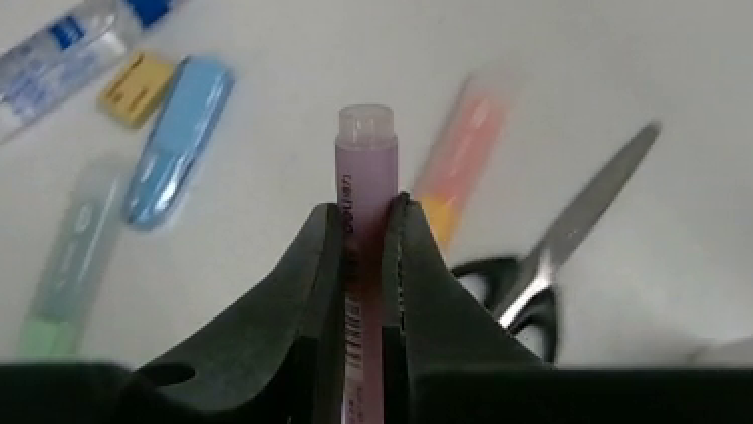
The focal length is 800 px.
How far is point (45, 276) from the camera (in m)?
0.351
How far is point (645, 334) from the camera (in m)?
0.351
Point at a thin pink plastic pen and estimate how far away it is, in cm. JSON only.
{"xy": [368, 141], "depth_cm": 13.8}
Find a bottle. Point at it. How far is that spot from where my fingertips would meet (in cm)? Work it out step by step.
Where the fingertips would meet: pixel (373, 221), depth ≈ 14.9 cm
Bottle: pixel (87, 41), depth ≈ 36.3 cm
Forward = object depth − fingertip depth = 36.3 − 14.9 = 21.4 cm
Right of the fingertips ≈ -13.9 cm
Down from the fingertips ≈ -5.5 cm
Distance = √(forward² + right² + down²) = √(21.4² + (-13.9)² + (-5.5)²) = 26.1 cm
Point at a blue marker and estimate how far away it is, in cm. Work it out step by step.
Location: (203, 81)
Edge pixels: (140, 228), (212, 59)
Span in the image = √((212 − 140)² + (228 − 59)²) = 184 px
True span ≈ 8.5 cm
Distance = focal length × true span ÷ span in the image = 800 × 8.5 ÷ 184 = 37.0 cm
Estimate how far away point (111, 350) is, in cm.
34.5
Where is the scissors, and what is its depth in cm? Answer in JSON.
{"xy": [511, 284], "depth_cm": 35.2}
